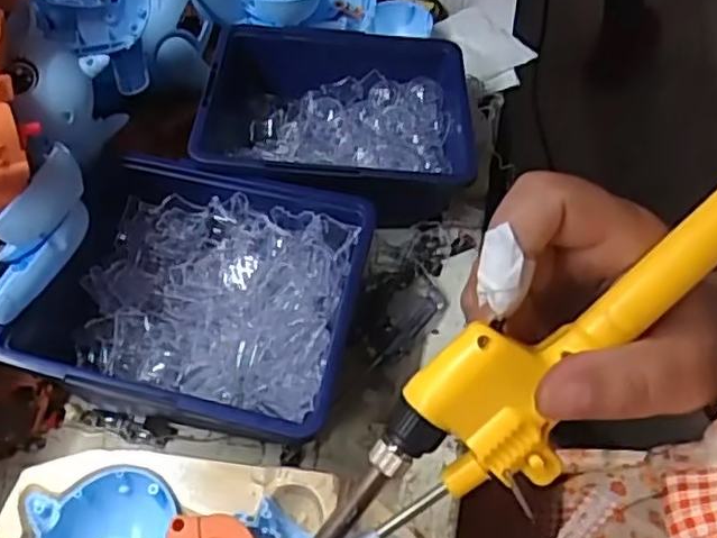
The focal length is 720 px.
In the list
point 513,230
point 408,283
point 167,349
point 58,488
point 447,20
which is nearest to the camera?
point 513,230

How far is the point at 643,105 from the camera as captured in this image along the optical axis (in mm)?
1677

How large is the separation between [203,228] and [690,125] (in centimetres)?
156.6

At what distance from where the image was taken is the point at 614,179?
1.724 meters

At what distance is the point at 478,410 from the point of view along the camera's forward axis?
23.7 centimetres

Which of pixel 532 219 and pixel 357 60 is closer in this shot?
pixel 532 219

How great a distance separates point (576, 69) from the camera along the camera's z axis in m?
1.603

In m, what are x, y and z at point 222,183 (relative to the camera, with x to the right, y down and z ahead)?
(-0.078, -0.049, 0.405)

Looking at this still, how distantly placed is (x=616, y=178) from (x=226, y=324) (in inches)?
59.60

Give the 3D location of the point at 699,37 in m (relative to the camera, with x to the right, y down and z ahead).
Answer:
(0.750, -0.516, 1.650)

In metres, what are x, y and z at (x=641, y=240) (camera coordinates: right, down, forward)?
(0.090, -0.010, 0.244)

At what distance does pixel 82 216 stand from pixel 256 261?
97mm

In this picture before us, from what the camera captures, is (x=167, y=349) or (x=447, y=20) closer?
(x=167, y=349)

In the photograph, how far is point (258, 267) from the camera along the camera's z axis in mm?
394

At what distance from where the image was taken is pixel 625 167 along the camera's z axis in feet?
5.658

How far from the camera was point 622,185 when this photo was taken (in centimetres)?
172.4

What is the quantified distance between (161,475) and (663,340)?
0.210m

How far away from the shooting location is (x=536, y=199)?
231 millimetres

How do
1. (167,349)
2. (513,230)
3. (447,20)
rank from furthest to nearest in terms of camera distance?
1. (447,20)
2. (167,349)
3. (513,230)

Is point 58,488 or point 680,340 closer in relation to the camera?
point 680,340

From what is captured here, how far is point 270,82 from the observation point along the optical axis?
0.504m

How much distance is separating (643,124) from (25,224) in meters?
1.618

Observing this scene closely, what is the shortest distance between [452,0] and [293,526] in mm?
484
